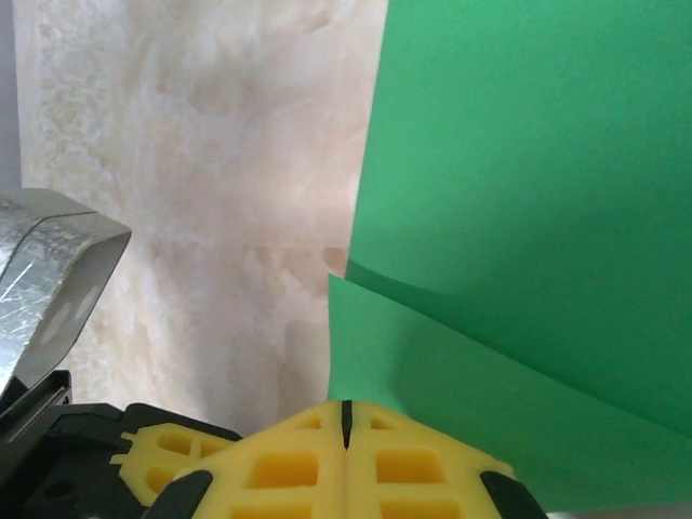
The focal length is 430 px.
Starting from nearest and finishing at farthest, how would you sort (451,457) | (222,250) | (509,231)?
1. (451,457)
2. (509,231)
3. (222,250)

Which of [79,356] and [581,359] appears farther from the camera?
[79,356]

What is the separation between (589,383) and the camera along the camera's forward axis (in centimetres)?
8.0

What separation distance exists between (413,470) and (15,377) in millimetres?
83

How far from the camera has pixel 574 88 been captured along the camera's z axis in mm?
79

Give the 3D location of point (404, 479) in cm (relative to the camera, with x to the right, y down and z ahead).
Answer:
(1.0, 3.7, 7.3)

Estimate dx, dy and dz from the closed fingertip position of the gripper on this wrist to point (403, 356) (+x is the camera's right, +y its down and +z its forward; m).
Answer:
(0.014, -0.012, 0.017)

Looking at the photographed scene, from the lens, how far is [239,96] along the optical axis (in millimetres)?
156

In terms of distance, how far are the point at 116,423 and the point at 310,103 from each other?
112mm

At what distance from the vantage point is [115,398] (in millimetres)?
279

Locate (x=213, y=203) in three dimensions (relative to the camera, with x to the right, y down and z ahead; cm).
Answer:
(-5.4, -2.5, 17.4)

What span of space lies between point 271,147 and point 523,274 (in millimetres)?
94

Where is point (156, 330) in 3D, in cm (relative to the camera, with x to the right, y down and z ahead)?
(-10.0, 3.5, 22.3)

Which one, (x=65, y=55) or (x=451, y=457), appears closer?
(x=451, y=457)

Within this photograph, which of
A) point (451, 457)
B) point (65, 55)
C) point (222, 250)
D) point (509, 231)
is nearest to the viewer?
point (451, 457)

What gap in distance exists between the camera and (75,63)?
0.297 metres

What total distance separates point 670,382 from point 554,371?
19 millimetres

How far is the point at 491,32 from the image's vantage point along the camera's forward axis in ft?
0.291

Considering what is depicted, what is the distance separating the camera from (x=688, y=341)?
0.069 metres

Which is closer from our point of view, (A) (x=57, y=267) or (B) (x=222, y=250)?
(A) (x=57, y=267)

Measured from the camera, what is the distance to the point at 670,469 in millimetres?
72

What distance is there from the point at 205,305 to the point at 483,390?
0.128m

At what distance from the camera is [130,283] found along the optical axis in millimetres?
246

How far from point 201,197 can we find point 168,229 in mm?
38

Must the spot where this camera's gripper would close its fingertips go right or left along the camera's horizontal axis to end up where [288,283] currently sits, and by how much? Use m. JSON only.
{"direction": "left", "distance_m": 0.020}

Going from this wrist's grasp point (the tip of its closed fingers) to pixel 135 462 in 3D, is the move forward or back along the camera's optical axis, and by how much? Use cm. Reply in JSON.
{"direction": "forward", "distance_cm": 1.8}

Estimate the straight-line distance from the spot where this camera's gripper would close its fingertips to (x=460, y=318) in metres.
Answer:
0.035
